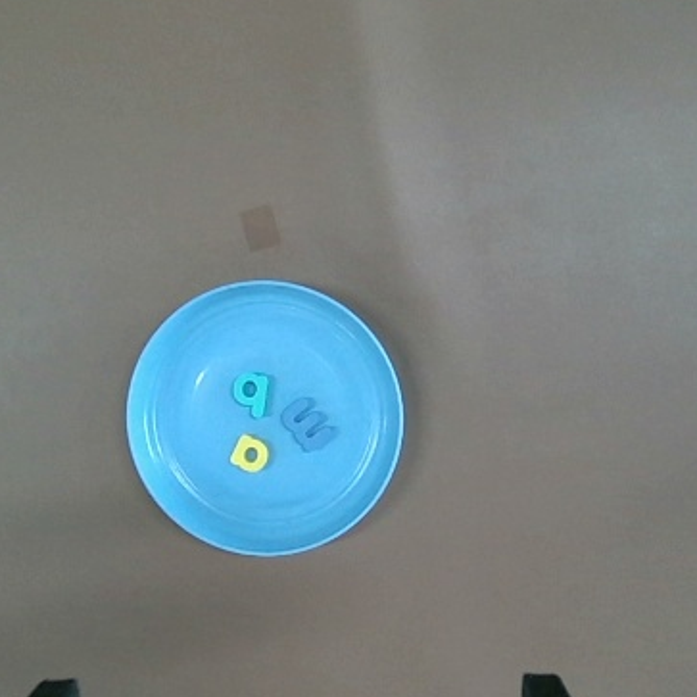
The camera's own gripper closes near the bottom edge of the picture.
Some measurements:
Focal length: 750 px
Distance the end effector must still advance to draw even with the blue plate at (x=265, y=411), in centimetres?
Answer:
38.8 cm
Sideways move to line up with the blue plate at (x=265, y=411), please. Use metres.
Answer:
left: 0.053 m
